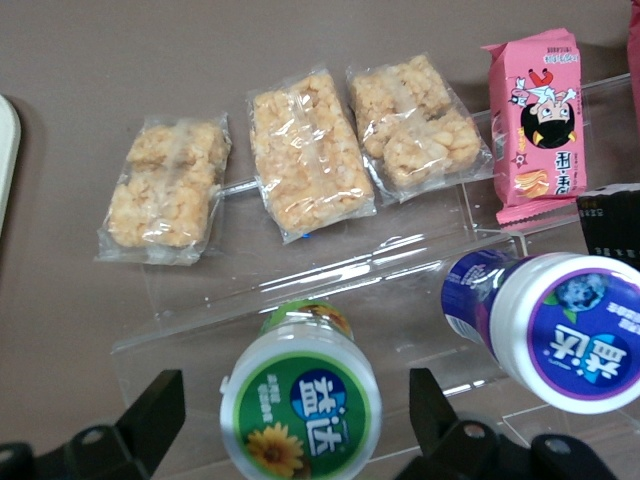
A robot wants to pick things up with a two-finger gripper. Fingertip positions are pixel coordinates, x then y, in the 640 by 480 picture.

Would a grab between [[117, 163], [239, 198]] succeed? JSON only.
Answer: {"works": true}

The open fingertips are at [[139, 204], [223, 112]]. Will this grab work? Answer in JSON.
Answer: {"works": false, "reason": "finger_hits_object"}

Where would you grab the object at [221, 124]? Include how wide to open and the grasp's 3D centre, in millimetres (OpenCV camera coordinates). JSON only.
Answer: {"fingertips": [[115, 178], [239, 186]], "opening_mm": 87, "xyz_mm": [-103, -41, 270]}

